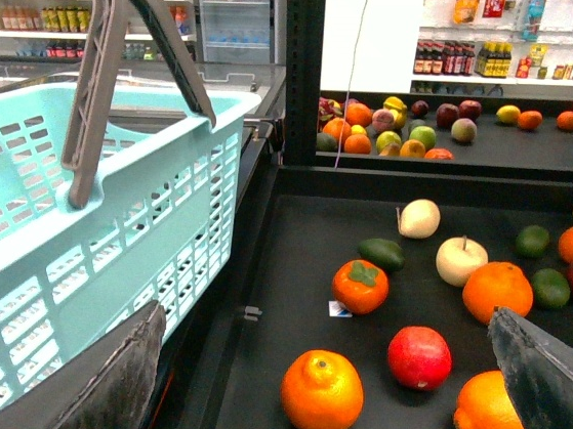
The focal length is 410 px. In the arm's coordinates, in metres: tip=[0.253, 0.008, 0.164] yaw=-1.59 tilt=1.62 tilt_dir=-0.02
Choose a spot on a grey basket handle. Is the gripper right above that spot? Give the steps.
Grey basket handle: at (100, 62)
Going straight down, the gripper lands: below the picture
Error right in the picture ≈ -0.106 m
Error up in the picture ≈ 0.145 m
Picture right, in the arm's axes = (cos(yaw), sin(yaw)) = (cos(-1.59), sin(-1.59)) = (-0.019, -1.000)
Picture up, in the arm's axes = (-sin(yaw), cos(yaw)) = (1.000, -0.019)
Move = error right × picture right + error up × picture up = -0.106 × (-0.019, -1.000) + 0.145 × (1.000, -0.019) = (0.147, 0.103) m
Target = tip + move = (0.253, 0.008) + (0.147, 0.103) = (0.400, 0.111) m
Length of the move = √(0.147² + 0.103²) = 0.179 m
Lined up (within 0.02 m)? 0.179 ≥ 0.02, so no
